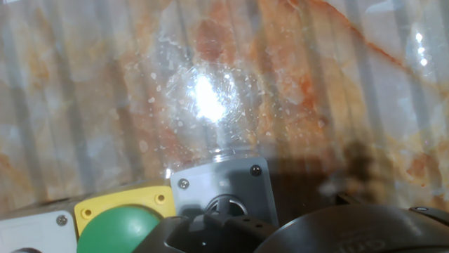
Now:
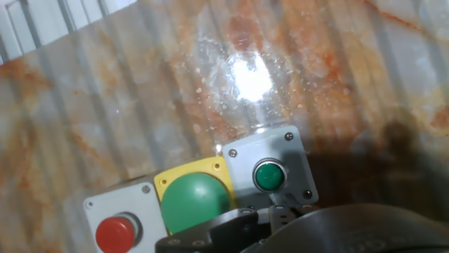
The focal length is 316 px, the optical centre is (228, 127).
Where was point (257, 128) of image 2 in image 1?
[216, 153]
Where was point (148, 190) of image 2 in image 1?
[64, 222]
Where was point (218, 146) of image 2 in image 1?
[167, 170]
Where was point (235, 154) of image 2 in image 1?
[186, 186]
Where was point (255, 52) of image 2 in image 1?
[224, 65]
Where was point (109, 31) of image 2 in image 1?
[49, 13]
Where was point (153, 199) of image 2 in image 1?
[69, 234]
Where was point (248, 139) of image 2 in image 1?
[205, 168]
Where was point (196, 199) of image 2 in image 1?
[126, 239]
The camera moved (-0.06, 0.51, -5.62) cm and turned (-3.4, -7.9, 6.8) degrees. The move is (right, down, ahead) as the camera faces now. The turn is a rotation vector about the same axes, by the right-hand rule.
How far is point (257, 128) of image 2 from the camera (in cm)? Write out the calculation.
In image 1: (216, 153)
Lens distortion: small
With the camera's turn undone = (216, 153) rotated by (3.4, 7.9, -6.8) degrees = (262, 133)
Disparity in x = 262 - 257 = 5 px, too small to triangulate
Estimated depth ~ 35.0 cm
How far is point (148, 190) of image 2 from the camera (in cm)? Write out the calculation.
In image 1: (64, 222)
Lens distortion: small
With the camera's turn undone = (64, 222) rotated by (3.4, 7.9, -6.8) degrees = (128, 212)
Disparity in y = 212 - 190 = 22 px
Pixels from centre = 212 - 127 = 85 px
Depth = (focal length * move down - pixels from centre * move ahead) / disparity = (316 * 0.51 - 85 * (-5.62)) / 22 = (161.16 - (-477.7)) / 22 = 638.86 / 22 = 29.0 cm
